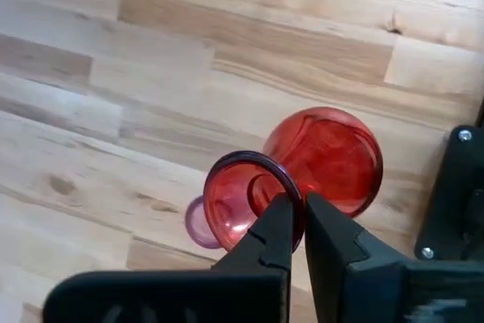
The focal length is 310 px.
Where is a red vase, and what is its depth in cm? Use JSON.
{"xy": [320, 157], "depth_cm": 14.1}
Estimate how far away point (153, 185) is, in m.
0.336
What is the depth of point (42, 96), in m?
0.354
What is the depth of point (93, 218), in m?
0.351
